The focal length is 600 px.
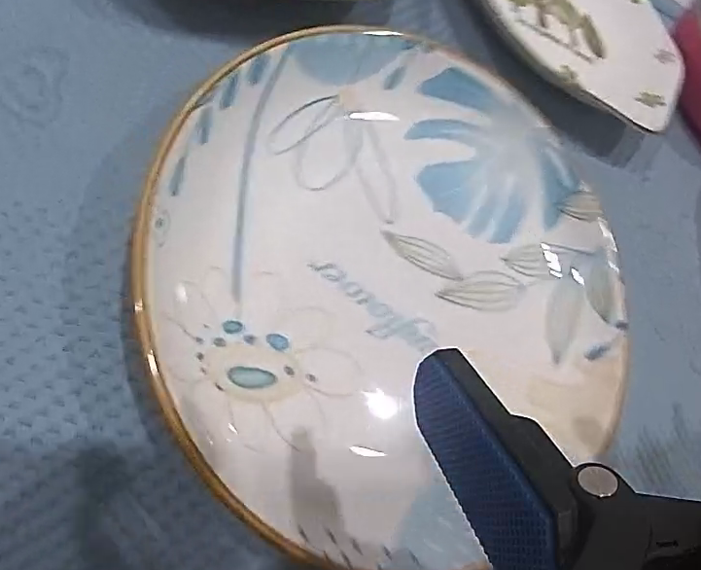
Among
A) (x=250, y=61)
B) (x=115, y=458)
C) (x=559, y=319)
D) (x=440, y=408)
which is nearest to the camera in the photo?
(x=440, y=408)

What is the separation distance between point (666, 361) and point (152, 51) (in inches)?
11.31

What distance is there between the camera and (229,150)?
189 millimetres

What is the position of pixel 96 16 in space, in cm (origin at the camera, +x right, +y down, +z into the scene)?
(-9.3, -10.2, 19.4)

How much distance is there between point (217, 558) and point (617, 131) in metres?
0.296

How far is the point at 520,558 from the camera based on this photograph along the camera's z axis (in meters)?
0.082

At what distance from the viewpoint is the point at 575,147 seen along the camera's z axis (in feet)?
0.959

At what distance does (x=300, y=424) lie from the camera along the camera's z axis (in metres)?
0.185

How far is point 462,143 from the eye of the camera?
0.806 ft

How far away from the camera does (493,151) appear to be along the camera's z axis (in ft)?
0.814

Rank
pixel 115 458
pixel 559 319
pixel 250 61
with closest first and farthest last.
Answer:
1. pixel 115 458
2. pixel 250 61
3. pixel 559 319

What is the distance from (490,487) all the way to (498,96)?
190 millimetres

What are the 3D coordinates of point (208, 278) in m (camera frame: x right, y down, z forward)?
(-0.044, -0.002, 0.180)

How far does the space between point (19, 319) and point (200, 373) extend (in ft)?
0.186

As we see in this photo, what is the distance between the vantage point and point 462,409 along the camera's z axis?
0.103 meters

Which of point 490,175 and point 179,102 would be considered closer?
point 179,102

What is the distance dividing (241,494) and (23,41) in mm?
172

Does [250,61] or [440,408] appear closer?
[440,408]

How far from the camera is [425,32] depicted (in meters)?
0.269

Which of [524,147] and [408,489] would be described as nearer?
[408,489]

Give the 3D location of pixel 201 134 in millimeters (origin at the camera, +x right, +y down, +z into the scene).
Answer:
(-46, -47, 177)

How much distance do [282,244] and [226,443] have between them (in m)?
0.071

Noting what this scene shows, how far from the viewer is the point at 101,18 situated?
0.195m
